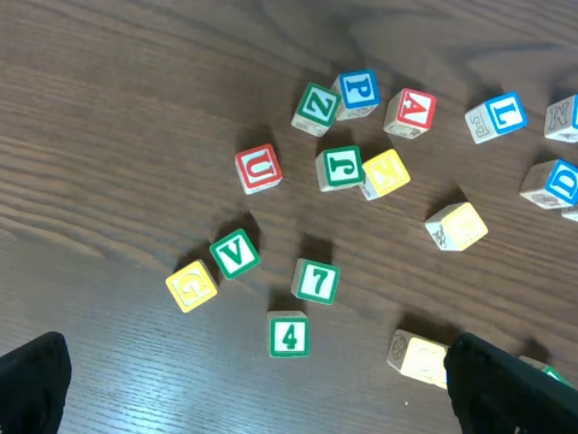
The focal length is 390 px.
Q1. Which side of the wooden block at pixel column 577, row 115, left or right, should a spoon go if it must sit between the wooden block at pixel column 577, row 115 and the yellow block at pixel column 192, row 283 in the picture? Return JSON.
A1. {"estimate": "left"}

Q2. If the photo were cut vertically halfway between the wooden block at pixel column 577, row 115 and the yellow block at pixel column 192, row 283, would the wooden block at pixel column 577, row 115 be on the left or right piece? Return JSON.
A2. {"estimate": "right"}

